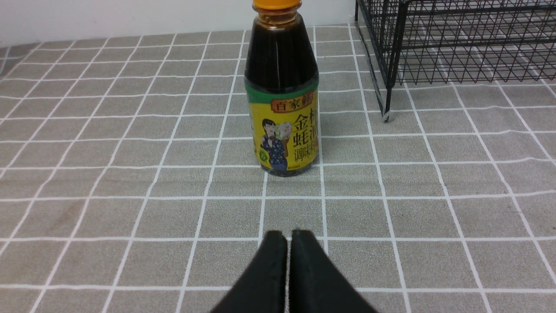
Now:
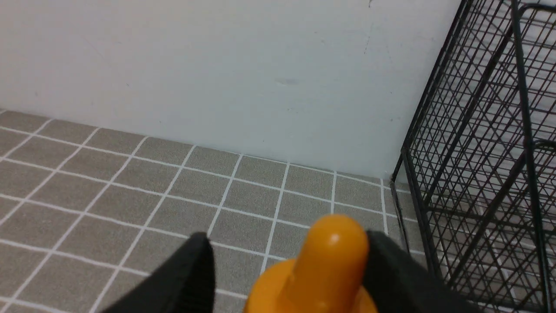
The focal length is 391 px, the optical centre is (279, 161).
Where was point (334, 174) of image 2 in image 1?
[313, 27]
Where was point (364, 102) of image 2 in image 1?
out of view
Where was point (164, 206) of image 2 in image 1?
[203, 64]
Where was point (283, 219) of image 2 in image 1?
hidden
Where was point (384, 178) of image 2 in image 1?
[350, 22]
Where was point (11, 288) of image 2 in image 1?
[131, 111]
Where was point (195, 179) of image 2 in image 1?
[217, 48]
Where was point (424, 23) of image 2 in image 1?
out of view
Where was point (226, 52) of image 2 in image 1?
out of view
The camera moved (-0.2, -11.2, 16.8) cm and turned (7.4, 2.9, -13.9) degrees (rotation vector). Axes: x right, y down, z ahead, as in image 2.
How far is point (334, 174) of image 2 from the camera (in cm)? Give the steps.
Match in image 1: (313, 27)
Lens distortion: small
With the camera's turn undone = (313, 27) rotated by (-7.4, -2.9, 13.9) degrees = (317, 91)
Disparity in y = 91 - 174 = -83 px
Pixels from centre = 91 - 161 = -70 px
Depth = (focal length * move down - pixels from centre * move ahead) / disparity = (391 * (-11.2) - (-70) * 16.8) / (-83) = (-4379.2 - (-1176)) / (-83) = -3203.2 / (-83) = 38.6 cm
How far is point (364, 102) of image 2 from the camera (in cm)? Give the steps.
Match in image 1: out of view, so can't triangulate
Estimated depth: about 34.6 cm
